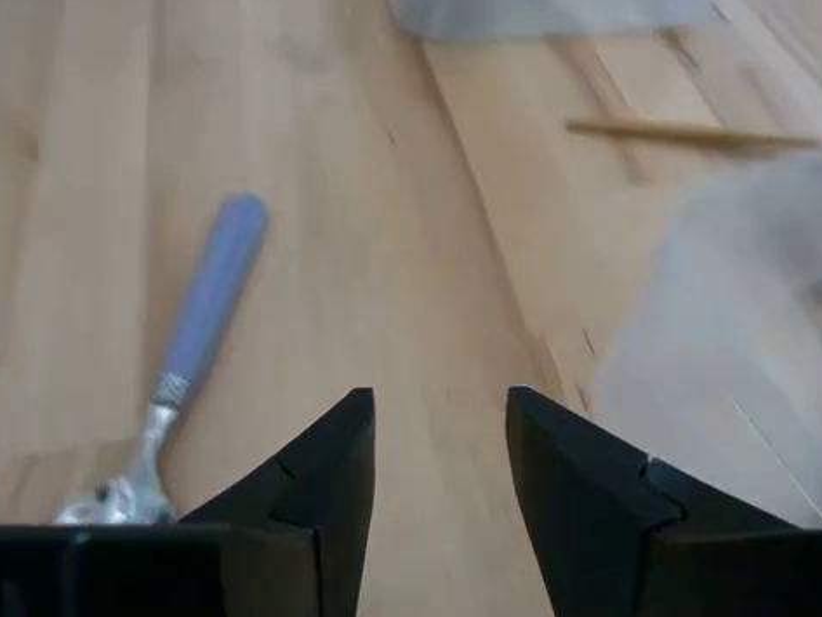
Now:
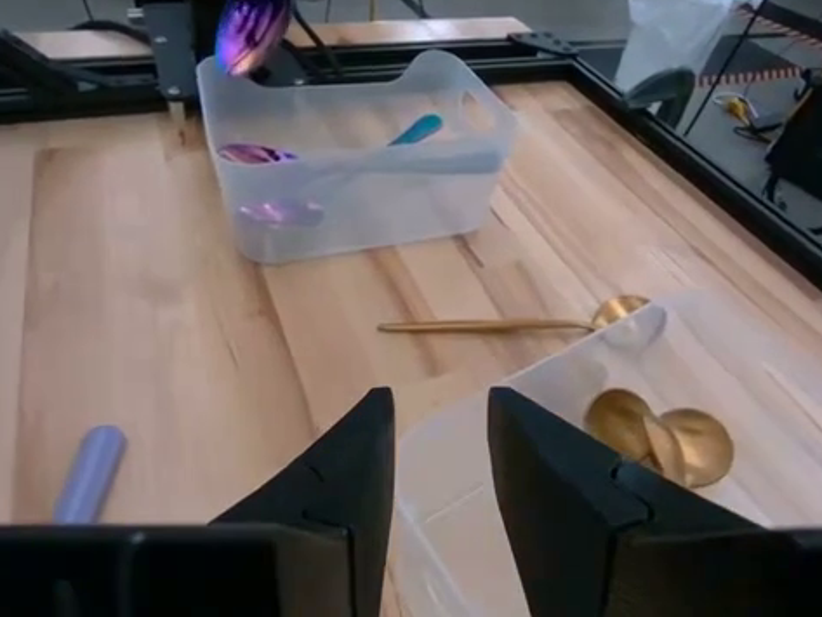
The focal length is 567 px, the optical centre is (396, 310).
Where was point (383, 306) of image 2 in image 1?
[571, 101]
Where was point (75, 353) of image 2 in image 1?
[209, 115]
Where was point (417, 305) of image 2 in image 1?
[615, 103]
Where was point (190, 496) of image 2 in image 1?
[344, 282]
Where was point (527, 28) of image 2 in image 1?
out of view
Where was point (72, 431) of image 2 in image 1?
[208, 197]
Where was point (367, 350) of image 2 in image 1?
[553, 147]
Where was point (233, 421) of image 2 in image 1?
[393, 207]
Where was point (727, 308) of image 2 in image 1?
out of view
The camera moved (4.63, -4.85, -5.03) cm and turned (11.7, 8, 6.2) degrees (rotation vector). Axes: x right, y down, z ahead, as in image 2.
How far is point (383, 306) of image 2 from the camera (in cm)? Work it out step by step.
Match in image 1: (571, 101)
Lens distortion: small
With the camera's turn undone = (571, 101) rotated by (-11.7, -8, -6.2) degrees = (465, 217)
Parallax in y = 217 - 306 = -89 px
Pixels from centre = 217 - 310 = -93 px
Depth = (focal length * move down - pixels from centre * move ahead) / parallax = (567 * (-4.85) - (-93) * (-5.03)) / (-89) = (-2749.95 - 467.79) / (-89) = -3217.74 / (-89) = 36.2 cm
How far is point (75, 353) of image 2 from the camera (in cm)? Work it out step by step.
Match in image 1: (209, 115)
Lens distortion: small
With the camera's turn undone = (209, 115) rotated by (-11.7, -8, -6.2) degrees = (113, 255)
Parallax in y = 255 - 353 = -98 px
Pixels from centre = 255 - 310 = -55 px
Depth = (focal length * move down - pixels from centre * move ahead) / parallax = (567 * (-4.85) - (-55) * (-5.03)) / (-98) = (-2749.95 - 276.65) / (-98) = -3026.6 / (-98) = 30.9 cm
